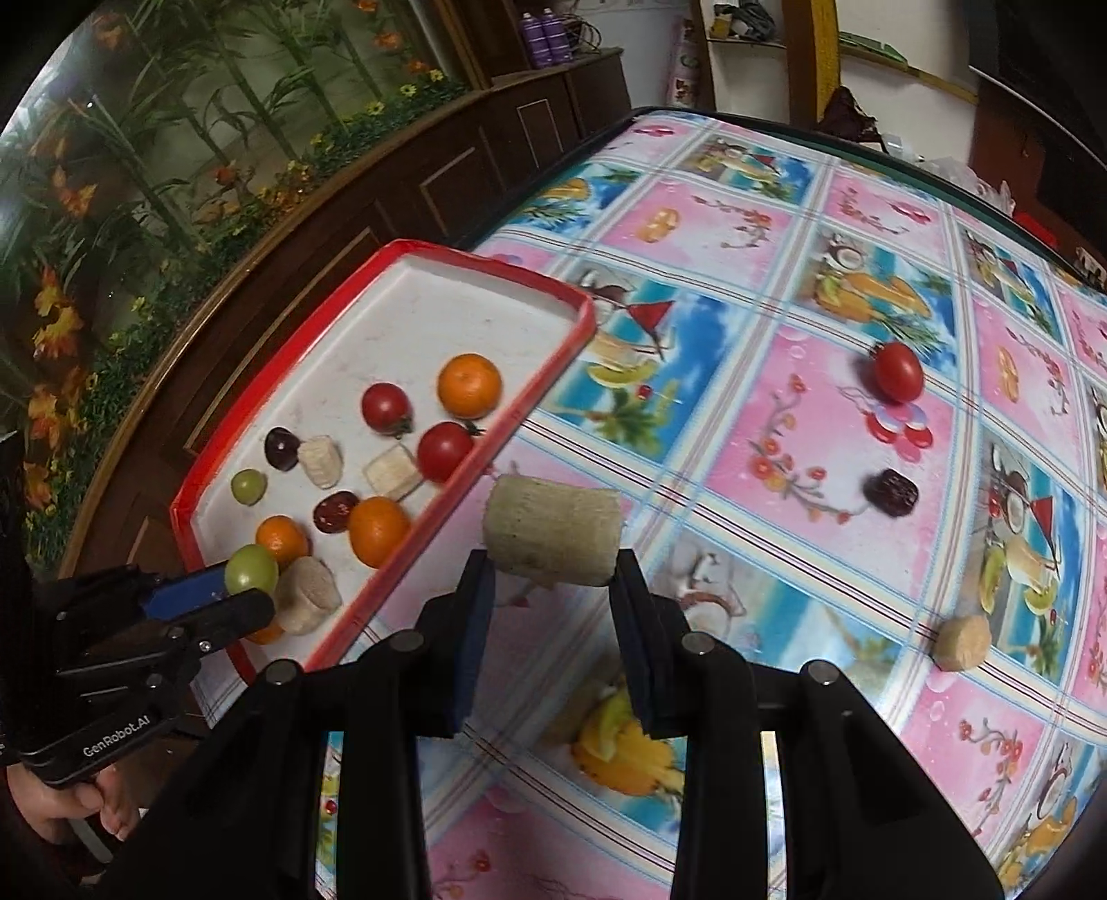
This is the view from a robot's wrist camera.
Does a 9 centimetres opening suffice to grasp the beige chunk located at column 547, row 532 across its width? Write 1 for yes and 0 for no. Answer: 1
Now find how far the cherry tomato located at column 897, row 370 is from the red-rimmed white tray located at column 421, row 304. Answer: 31.9 centimetres
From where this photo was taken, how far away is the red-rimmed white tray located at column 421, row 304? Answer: 30.0 centimetres
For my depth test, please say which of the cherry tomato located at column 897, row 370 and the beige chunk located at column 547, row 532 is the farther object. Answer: the cherry tomato
